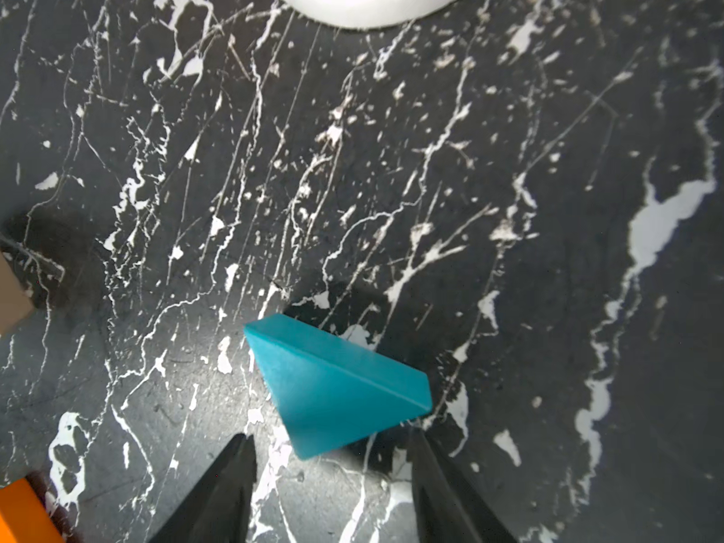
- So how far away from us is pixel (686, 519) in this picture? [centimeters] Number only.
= 10.0
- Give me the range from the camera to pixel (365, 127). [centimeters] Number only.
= 11.5
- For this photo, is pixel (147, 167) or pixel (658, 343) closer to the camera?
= pixel (658, 343)
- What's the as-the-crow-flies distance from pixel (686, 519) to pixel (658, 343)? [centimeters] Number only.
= 4.9
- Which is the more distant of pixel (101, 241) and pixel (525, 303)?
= pixel (101, 241)
